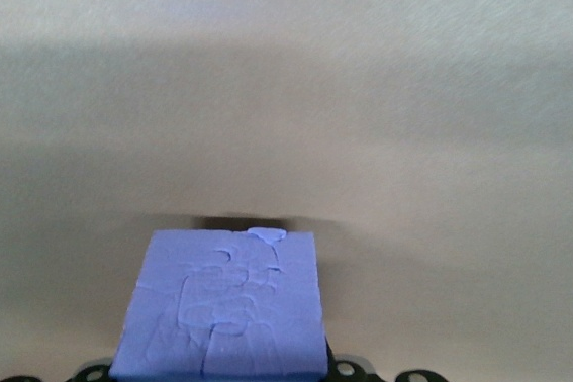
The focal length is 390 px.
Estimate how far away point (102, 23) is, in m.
0.147
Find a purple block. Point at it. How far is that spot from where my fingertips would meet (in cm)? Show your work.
Where the fingertips would meet: at (231, 329), depth ≈ 16.4 cm
Purple block: at (221, 348), depth ≈ 11.1 cm
Forward = object depth - fingertip depth = 11.1 - 16.4 = -5.3 cm
Right of the fingertips ≈ 0.1 cm
Down from the fingertips ≈ -1.4 cm
Straight-line distance = sqrt(forward^2 + right^2 + down^2) = sqrt((-5.3)^2 + 0.1^2 + (-1.4)^2) = 5.5 cm
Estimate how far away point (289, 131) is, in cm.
15.6
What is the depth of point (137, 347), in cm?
11.1
